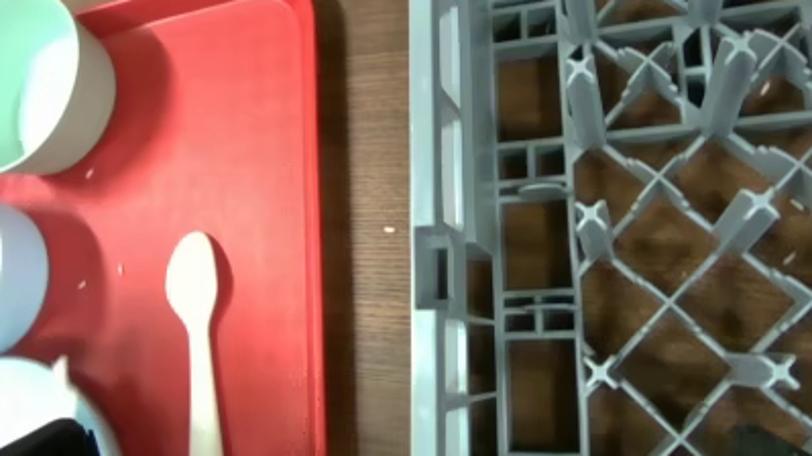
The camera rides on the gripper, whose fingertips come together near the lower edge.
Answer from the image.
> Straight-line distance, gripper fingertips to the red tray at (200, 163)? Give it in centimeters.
32.6 cm
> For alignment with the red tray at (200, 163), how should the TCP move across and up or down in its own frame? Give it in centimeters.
left by 12.3 cm and down by 6.5 cm
